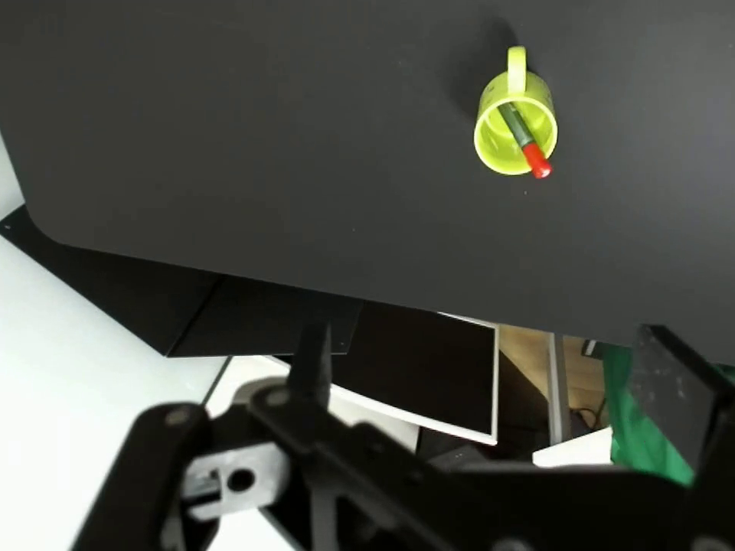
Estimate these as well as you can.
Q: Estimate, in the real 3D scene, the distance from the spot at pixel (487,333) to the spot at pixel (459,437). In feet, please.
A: about 1.3 feet
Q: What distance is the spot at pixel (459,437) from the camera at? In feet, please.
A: about 5.3 feet
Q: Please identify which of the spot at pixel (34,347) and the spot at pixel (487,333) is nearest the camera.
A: the spot at pixel (34,347)
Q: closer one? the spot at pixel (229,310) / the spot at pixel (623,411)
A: the spot at pixel (623,411)
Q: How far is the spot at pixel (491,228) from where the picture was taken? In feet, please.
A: about 2.6 feet
